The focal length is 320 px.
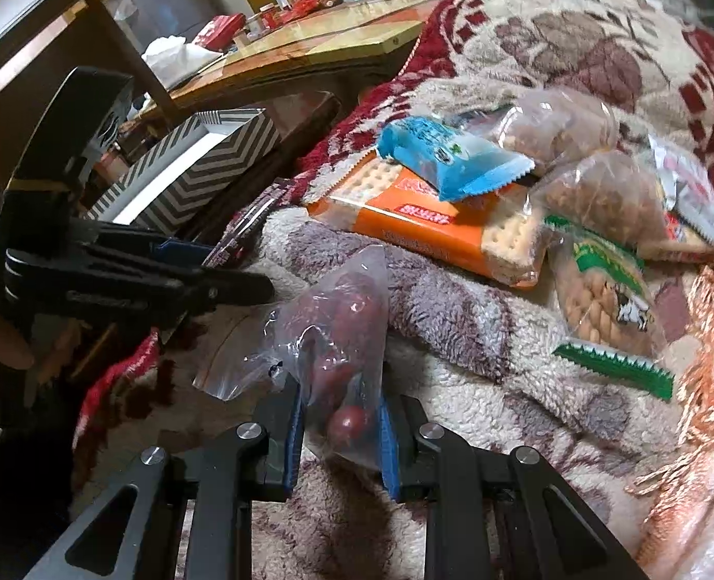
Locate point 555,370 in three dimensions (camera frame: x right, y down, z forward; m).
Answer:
(0.072, 0.028, 0.096)

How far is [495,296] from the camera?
118mm

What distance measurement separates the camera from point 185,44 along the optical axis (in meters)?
0.96

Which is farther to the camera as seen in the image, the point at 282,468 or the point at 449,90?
the point at 449,90

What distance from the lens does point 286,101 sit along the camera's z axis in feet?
1.10

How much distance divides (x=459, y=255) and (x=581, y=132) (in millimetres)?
87

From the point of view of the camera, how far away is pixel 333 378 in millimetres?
99

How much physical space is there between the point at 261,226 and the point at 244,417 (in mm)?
123

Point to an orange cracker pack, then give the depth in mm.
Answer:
(435,222), 134 mm

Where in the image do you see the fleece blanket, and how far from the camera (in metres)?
(471, 424), 0.109 metres

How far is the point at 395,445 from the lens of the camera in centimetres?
7.5

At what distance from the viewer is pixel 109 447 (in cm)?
14.7

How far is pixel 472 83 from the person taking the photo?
24.6cm

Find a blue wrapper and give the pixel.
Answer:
(445, 160)

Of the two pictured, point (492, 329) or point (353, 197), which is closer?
point (492, 329)

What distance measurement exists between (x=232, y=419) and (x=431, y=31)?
1.561ft

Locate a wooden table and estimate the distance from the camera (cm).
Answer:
[316, 46], 47.1 cm

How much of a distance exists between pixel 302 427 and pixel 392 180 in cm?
12.8

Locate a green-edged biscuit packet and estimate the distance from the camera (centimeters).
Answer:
(601, 290), 8.7 centimeters

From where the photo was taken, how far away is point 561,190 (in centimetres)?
11.5

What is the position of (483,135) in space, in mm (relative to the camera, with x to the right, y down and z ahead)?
(68, -81, 145)

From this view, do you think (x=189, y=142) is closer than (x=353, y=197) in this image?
No
